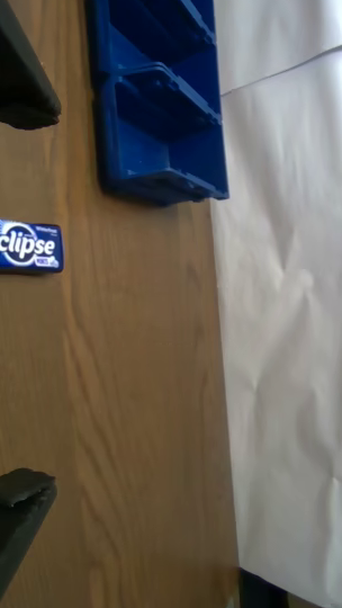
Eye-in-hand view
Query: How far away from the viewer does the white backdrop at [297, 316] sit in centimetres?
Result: 55.7 cm
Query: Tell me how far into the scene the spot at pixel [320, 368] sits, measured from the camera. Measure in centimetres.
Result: 54.8 cm
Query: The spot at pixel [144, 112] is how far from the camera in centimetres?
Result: 40.2 cm
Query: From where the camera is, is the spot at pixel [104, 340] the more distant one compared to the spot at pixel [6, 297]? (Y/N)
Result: Y
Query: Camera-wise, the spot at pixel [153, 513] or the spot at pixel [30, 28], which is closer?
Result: The spot at pixel [30, 28]
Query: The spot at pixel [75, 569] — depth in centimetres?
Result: 32.3 cm
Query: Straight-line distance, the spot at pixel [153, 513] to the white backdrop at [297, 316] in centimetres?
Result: 33.5 cm
